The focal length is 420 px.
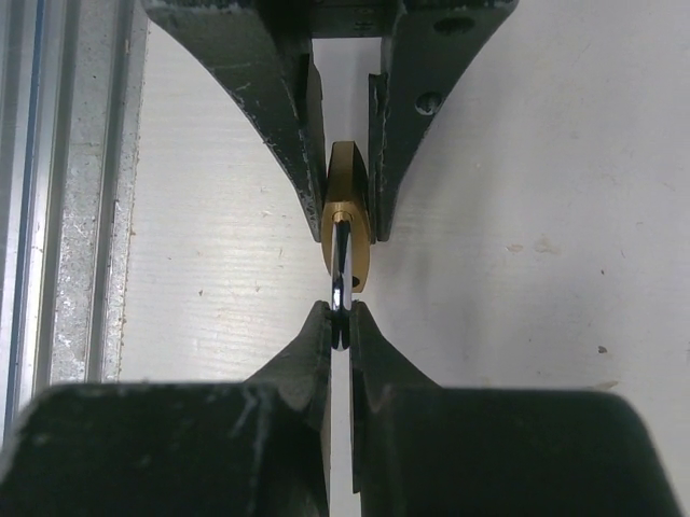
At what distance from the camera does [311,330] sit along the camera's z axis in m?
0.113

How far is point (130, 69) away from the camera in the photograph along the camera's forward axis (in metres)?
0.215

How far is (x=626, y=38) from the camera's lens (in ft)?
0.610

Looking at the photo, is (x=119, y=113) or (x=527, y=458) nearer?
(x=527, y=458)

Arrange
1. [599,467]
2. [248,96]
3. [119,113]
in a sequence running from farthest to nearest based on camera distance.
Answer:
1. [119,113]
2. [248,96]
3. [599,467]

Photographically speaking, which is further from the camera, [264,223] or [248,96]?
[264,223]

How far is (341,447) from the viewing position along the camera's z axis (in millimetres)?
201

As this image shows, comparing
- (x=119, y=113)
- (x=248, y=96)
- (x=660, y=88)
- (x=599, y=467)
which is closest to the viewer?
(x=599, y=467)

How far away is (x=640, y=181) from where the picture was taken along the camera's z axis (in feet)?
0.609

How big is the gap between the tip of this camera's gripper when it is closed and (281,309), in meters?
0.063

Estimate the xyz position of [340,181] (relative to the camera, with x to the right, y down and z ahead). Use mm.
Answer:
(-2, -28, 149)

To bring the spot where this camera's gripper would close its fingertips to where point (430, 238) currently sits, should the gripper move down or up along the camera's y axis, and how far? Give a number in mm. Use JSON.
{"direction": "up", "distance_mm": 28}

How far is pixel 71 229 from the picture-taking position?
22.0 cm

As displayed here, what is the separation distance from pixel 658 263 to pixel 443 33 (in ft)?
0.537

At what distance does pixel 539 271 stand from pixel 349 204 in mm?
102

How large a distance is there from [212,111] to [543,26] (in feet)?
0.528

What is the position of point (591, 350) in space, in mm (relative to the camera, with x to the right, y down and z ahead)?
(111, 40, 188)

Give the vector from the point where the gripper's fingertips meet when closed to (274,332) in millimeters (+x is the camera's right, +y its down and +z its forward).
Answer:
(-34, 17, 55)

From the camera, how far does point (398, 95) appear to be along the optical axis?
0.350 feet

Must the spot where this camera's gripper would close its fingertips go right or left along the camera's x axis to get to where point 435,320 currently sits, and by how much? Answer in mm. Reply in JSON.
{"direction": "right", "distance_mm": 43}

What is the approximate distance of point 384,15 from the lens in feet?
0.397

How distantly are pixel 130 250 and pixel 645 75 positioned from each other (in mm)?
256

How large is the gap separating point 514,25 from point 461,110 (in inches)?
1.79

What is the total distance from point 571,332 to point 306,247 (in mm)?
128

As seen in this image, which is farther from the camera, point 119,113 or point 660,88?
point 119,113

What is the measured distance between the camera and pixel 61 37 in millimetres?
220

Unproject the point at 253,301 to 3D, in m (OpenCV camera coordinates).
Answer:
(-0.045, 0.019, 0.206)
